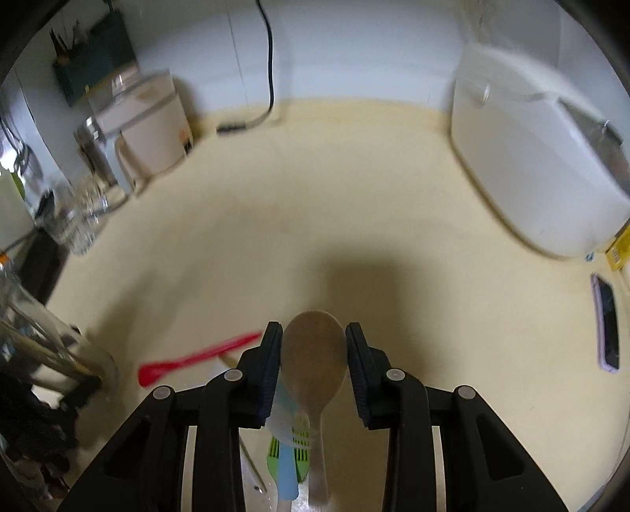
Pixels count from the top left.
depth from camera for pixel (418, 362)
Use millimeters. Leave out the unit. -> 174
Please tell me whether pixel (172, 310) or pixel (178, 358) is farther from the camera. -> pixel (172, 310)
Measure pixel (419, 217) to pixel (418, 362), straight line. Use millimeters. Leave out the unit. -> 165
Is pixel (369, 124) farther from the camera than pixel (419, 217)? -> Yes
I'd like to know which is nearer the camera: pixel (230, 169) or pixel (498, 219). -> pixel (498, 219)
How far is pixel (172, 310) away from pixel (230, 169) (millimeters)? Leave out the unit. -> 242
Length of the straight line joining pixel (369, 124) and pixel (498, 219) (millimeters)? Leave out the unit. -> 296
